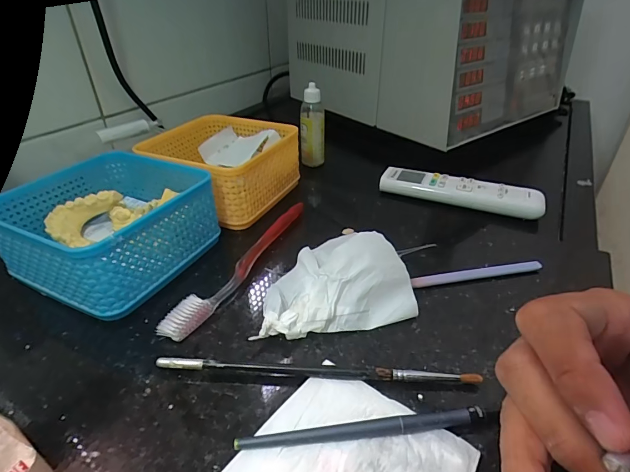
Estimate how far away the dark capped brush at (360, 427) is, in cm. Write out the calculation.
Edges: (234, 445), (487, 415)
Real size across the line of sight ~ 13.1 cm
Size in the image = sqrt((487 - 234)**2 + (445 - 415)**2) = 255 px
Focal length ~ 380 px
Depth = focal length * real size / size in the image = 380 * 13.1 / 255 = 19.5 cm
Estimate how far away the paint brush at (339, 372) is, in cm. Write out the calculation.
Edges: (156, 363), (482, 381)
Real size across the line of sight ~ 19.4 cm
Size in the image = sqrt((482 - 156)**2 + (381 - 363)**2) = 326 px
Depth = focal length * real size / size in the image = 380 * 19.4 / 326 = 22.6 cm
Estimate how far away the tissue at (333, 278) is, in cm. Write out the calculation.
Edges: (248, 338), (416, 300)
Real size across the line of sight ~ 12.6 cm
Size in the image = sqrt((416 - 248)**2 + (338 - 300)**2) = 172 px
Depth = focal length * real size / size in the image = 380 * 12.6 / 172 = 27.8 cm
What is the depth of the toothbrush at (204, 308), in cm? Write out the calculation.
Edges: (158, 335), (303, 207)
Real size across the line of sight ~ 15.9 cm
Size in the image = sqrt((303 - 158)**2 + (335 - 207)**2) = 193 px
Depth = focal length * real size / size in the image = 380 * 15.9 / 193 = 31.3 cm
